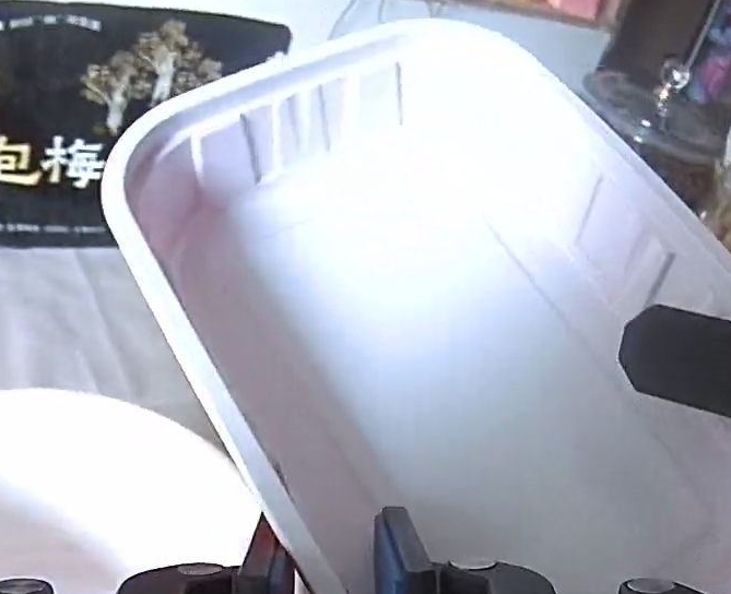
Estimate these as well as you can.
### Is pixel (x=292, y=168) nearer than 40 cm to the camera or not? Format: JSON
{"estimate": true}

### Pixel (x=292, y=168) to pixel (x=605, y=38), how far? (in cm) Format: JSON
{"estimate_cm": 232.0}

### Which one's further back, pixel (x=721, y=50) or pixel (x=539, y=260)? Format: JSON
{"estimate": "pixel (x=721, y=50)"}

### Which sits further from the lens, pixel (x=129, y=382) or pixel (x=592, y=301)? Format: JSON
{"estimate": "pixel (x=129, y=382)"}

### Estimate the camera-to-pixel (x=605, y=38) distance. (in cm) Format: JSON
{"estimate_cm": 228.0}

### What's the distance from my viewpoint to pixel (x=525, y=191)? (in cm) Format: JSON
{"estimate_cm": 20.9}

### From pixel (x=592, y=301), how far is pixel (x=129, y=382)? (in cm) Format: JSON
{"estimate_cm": 31.1}

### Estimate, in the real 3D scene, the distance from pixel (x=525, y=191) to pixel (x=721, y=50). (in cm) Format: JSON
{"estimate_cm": 293.1}

